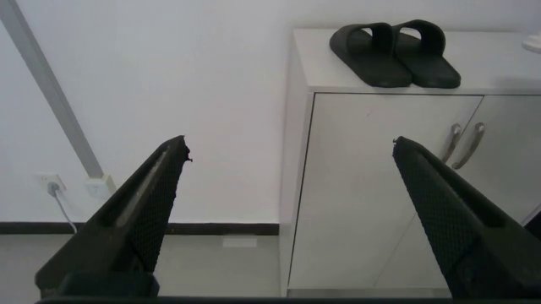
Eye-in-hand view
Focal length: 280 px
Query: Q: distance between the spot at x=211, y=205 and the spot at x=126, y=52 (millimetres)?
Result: About 515 mm.
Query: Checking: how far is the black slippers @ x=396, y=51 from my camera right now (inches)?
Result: About 16.8 in.
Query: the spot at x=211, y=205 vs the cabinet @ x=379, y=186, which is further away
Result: The spot at x=211, y=205.
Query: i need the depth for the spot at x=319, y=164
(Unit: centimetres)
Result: About 44.4 cm.
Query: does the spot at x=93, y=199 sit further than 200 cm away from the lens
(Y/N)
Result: N.
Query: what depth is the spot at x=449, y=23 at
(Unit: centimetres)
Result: About 59.3 cm.
